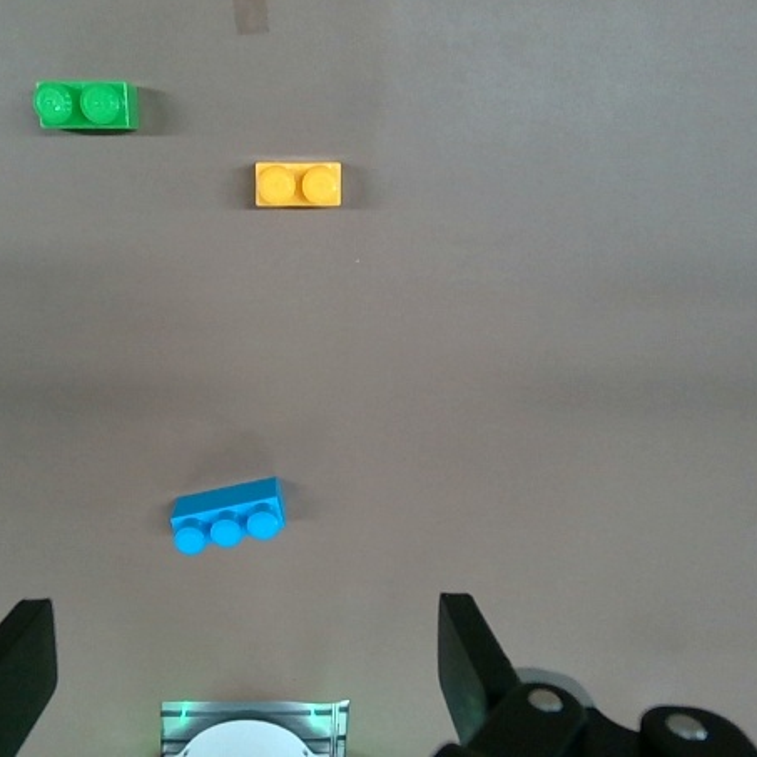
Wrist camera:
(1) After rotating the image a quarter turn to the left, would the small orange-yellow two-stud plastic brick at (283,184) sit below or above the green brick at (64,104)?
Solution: above
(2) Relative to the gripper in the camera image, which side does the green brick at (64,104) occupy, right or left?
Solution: left
